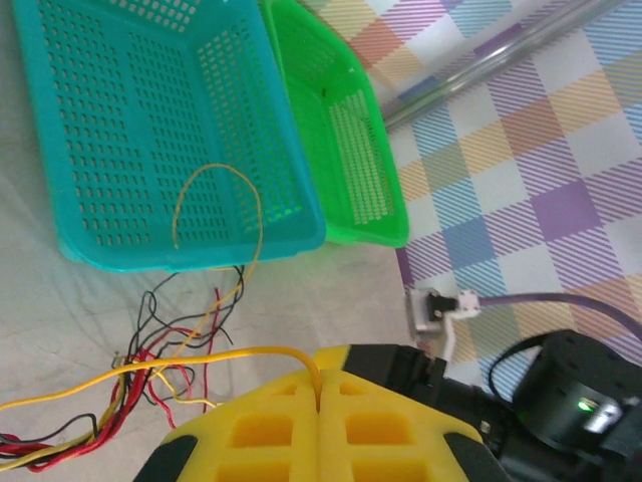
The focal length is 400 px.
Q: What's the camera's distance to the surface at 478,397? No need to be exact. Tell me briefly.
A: Roughly 296 mm from the viewpoint.
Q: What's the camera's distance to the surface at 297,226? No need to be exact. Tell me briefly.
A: Roughly 429 mm from the viewpoint.
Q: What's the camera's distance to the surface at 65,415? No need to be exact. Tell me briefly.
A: Roughly 285 mm from the viewpoint.
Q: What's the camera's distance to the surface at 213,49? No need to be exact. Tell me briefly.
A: Roughly 488 mm from the viewpoint.
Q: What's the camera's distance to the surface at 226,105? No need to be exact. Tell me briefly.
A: Roughly 480 mm from the viewpoint.
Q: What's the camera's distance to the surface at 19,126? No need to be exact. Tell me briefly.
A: Roughly 325 mm from the viewpoint.
